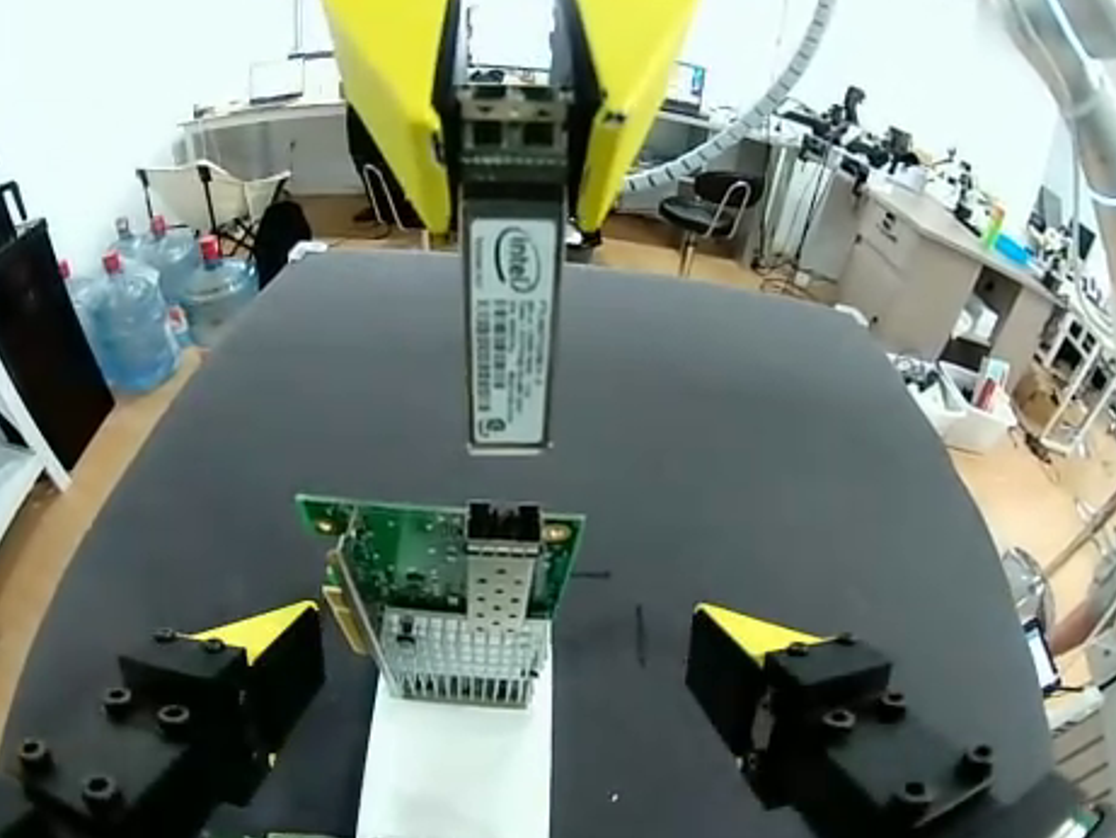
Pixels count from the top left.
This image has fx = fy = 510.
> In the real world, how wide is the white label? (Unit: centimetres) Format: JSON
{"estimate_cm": 1.3}
